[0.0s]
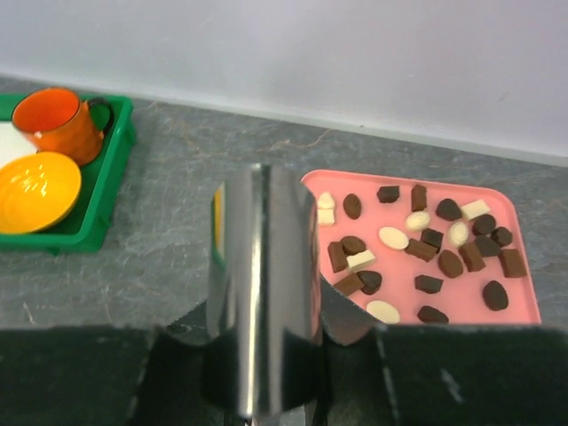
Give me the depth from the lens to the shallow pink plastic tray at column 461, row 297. around 43.1 centimeters
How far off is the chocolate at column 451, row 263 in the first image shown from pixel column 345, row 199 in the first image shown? around 16.1 centimeters
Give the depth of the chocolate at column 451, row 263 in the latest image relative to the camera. around 44.0 centimeters
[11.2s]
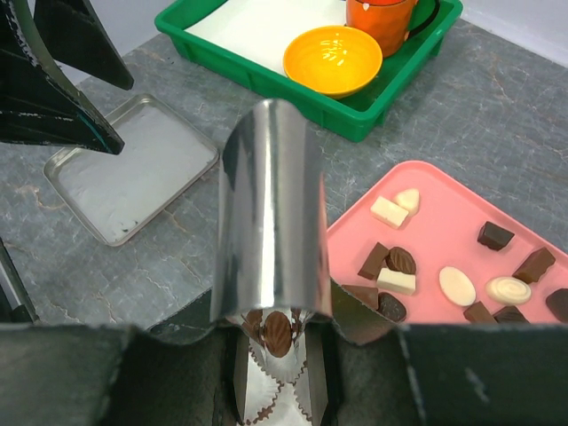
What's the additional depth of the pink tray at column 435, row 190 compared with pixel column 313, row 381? around 29.3 centimeters
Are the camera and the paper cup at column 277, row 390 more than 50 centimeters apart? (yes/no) no
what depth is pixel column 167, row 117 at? around 49.9 centimeters
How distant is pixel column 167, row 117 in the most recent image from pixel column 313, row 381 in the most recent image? around 47.4 centimeters
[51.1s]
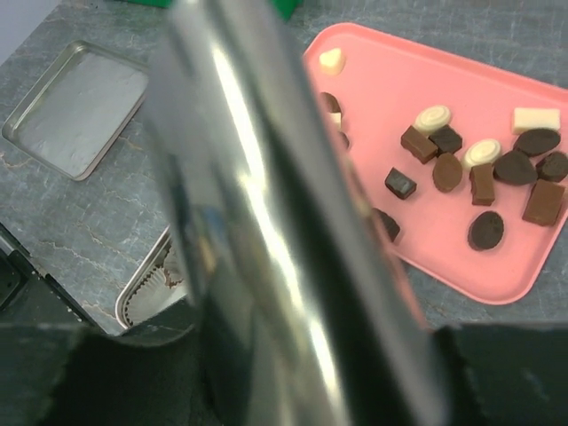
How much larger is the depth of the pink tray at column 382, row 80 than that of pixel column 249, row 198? around 30.0 centimeters
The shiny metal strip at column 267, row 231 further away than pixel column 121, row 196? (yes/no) no
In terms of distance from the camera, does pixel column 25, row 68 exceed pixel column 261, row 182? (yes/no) yes
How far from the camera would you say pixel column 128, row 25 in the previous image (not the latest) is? around 60.7 centimeters
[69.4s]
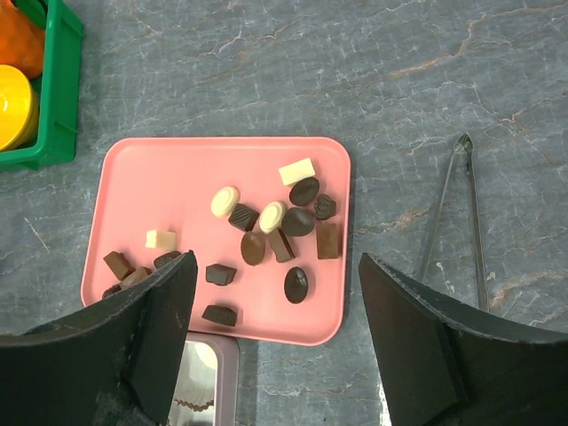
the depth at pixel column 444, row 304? around 9.0 centimeters
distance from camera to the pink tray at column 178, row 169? around 42.3 centimeters
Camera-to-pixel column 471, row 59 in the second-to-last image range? around 37.2 centimeters
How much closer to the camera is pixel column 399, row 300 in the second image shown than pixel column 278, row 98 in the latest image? 7.4 centimeters
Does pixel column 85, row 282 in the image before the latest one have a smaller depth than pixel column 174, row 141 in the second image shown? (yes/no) yes
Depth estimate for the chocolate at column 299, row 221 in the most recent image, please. around 36.1 centimeters
